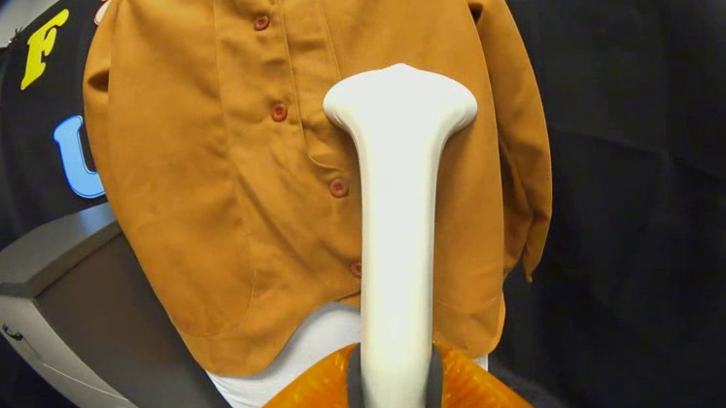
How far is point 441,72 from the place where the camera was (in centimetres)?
23.8

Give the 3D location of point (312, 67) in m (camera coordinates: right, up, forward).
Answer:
(-0.044, 0.128, 0.238)

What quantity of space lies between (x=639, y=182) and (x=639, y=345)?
384 millimetres

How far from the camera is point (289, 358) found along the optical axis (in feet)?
0.958

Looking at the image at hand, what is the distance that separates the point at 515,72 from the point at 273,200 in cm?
25.5

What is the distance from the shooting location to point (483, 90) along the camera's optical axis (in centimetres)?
23.9

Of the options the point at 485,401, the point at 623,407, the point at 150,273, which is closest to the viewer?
the point at 485,401

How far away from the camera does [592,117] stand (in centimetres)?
48.7

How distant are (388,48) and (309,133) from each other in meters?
0.105

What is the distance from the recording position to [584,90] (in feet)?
1.609

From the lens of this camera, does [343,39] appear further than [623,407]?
No

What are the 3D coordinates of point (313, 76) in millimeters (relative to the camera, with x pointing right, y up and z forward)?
(-43, 119, 240)

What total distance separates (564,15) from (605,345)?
0.850m

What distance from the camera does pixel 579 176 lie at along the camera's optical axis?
55.7 centimetres

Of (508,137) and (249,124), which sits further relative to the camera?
(508,137)

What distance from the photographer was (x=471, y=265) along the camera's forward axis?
26.6 centimetres

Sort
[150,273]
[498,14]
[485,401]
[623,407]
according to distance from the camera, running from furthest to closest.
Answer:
[623,407] → [150,273] → [498,14] → [485,401]

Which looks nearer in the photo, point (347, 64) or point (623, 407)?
point (347, 64)

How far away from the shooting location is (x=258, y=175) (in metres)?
0.257

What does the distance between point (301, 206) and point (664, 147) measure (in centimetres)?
55.1

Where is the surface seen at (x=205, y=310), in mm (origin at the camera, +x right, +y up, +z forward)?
(-157, -116, 268)

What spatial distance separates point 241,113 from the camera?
247 mm

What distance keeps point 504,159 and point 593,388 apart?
73.2cm
